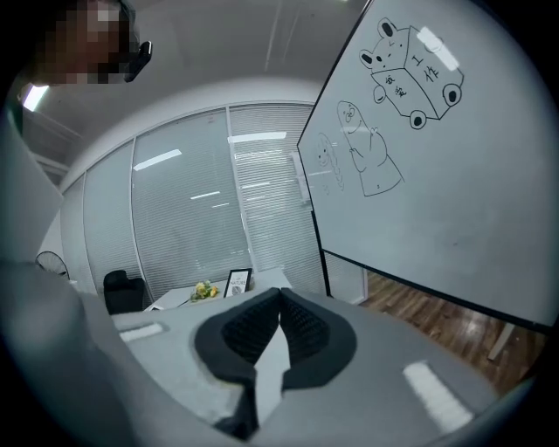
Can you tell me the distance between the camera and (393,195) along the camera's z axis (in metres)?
0.343

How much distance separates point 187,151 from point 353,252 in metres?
1.577

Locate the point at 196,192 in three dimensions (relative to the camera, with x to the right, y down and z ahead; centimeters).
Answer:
(-73.3, -26.3, 103.3)

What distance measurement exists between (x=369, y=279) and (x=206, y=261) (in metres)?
1.934

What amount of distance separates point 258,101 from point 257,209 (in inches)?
48.69

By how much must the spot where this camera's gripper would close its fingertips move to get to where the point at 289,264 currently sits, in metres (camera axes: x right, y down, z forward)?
(0.091, 0.325, 1.050)

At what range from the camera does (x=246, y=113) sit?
115.0 centimetres

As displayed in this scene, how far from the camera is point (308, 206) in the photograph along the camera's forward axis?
1.218m

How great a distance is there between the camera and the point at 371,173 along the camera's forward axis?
41.2 cm

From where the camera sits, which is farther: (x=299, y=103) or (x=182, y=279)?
(x=299, y=103)

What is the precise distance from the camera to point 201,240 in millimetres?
1025

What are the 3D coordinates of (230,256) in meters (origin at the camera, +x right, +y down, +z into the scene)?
(-0.427, 0.289, 1.065)

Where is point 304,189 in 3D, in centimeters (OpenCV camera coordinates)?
(22.6, -30.4, 119.8)

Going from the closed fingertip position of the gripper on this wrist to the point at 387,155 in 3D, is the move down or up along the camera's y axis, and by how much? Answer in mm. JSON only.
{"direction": "up", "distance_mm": 265}

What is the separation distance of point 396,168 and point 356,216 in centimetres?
28.2

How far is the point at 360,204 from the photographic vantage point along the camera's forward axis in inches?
20.25

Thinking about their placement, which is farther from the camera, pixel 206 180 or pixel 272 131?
pixel 272 131

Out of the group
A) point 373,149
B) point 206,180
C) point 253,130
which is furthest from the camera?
point 253,130

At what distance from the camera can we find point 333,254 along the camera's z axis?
854 millimetres

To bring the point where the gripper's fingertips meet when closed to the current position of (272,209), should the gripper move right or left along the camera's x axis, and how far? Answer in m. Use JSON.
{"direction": "left", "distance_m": 0.057}

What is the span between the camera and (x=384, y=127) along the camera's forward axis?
293 mm

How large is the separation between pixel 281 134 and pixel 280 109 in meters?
0.385

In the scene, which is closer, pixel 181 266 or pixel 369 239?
pixel 369 239

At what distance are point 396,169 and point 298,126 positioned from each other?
1.309 meters

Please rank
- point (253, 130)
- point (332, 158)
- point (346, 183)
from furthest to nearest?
point (253, 130), point (332, 158), point (346, 183)

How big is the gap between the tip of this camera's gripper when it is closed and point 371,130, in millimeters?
546

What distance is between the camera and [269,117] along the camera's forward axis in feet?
3.914
